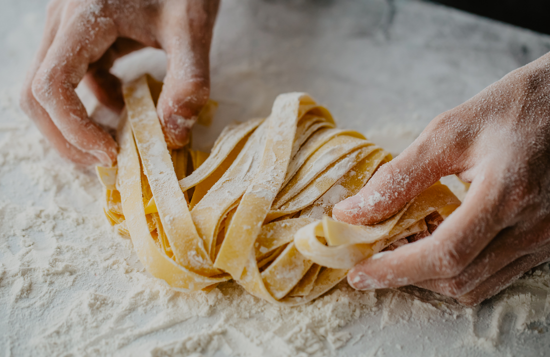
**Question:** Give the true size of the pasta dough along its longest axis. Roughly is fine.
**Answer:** 18 cm

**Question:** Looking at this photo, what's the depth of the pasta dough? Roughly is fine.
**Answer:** 22 cm

